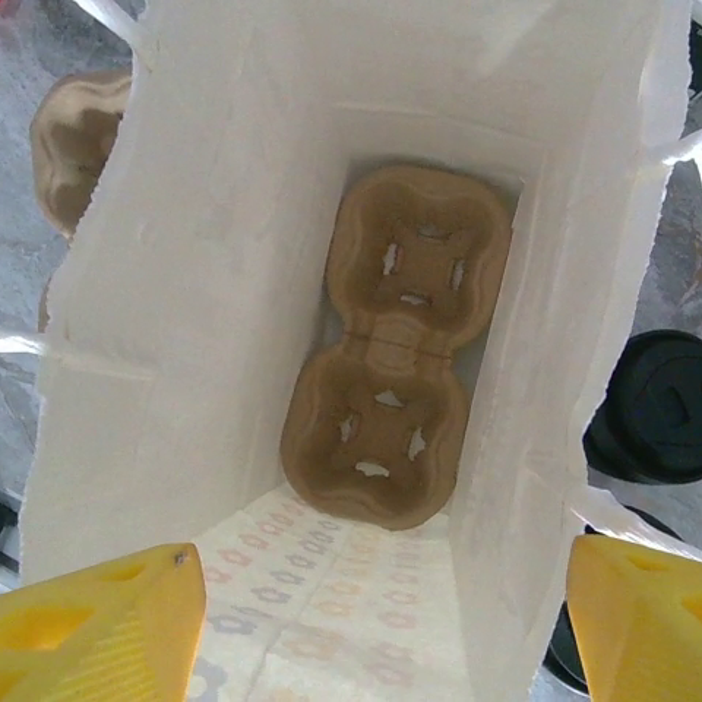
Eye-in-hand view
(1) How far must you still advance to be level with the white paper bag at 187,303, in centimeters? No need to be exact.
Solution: 11
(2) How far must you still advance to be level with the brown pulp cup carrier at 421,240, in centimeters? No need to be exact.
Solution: 31
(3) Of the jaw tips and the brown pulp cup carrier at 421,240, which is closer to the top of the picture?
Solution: the brown pulp cup carrier at 421,240
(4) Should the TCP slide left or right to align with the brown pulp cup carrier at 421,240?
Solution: right
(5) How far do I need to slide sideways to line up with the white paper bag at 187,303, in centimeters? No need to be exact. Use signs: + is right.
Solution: -6
